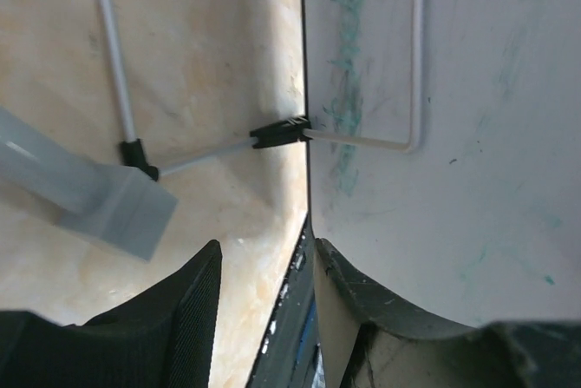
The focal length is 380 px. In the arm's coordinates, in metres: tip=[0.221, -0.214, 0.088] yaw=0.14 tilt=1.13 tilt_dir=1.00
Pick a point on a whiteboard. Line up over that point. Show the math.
Whiteboard: at (467, 219)
Where the gripper would land: (170, 231)
Offset right in the picture ≈ 0.041 m
Offset up in the picture ≈ 0.012 m
Picture right, in the arm's axes = (cos(yaw), sin(yaw)) = (cos(0.14), sin(0.14)) = (0.990, 0.140)
Picture up, in the arm's axes = (-sin(yaw), cos(yaw)) = (-0.140, 0.990)
Move = offset right × picture right + offset up × picture up = 0.041 × (0.990, 0.140) + 0.012 × (-0.140, 0.990) = (0.039, 0.018) m
New position = tip + move = (0.221, -0.214) + (0.039, 0.018) = (0.260, -0.196) m
Length of the move = √(0.039² + 0.018²) = 0.043 m
Lined up before the move (within 0.02 m)? 0.043 ≥ 0.02, so no
